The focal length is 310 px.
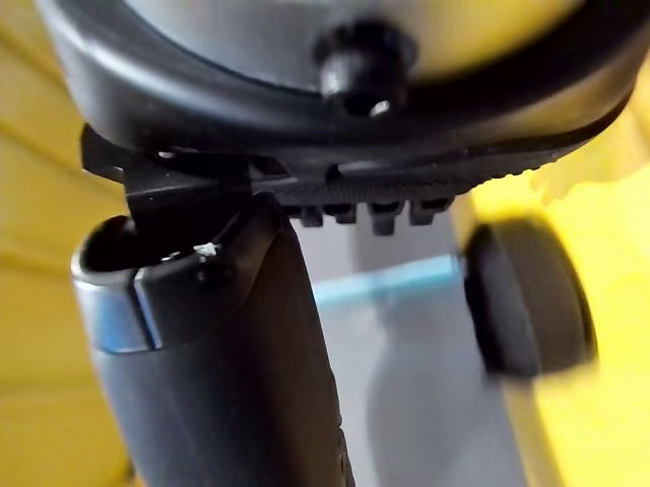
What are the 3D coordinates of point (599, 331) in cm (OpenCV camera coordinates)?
(14.9, 4.6, 17.0)

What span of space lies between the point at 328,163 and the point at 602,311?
0.184 m

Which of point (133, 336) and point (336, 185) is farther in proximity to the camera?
point (336, 185)

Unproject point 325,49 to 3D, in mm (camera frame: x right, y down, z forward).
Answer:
(-1, -34, 51)

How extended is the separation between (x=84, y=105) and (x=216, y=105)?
30mm

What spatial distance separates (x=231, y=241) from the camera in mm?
55

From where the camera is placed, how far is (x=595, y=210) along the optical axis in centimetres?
15.8

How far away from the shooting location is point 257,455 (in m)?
0.061

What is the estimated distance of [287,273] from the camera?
6.8 cm

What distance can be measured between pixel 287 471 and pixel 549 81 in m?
0.095

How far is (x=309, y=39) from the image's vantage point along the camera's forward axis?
0.051 metres

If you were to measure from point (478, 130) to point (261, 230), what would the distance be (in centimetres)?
4.8

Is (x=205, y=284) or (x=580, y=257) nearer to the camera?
(x=205, y=284)

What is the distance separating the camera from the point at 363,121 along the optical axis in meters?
0.059

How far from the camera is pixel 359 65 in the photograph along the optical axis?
5.1 centimetres

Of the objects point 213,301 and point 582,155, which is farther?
point 582,155

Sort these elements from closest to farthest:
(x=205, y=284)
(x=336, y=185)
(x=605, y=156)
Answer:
(x=205, y=284), (x=336, y=185), (x=605, y=156)

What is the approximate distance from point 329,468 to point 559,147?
9.9 cm

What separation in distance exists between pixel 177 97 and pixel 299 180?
3.0cm

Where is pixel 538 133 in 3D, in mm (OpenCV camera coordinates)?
(44, -25, 65)

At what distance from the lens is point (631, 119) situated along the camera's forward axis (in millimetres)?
131

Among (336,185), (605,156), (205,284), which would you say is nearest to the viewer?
(205,284)

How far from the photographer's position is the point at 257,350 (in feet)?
0.193
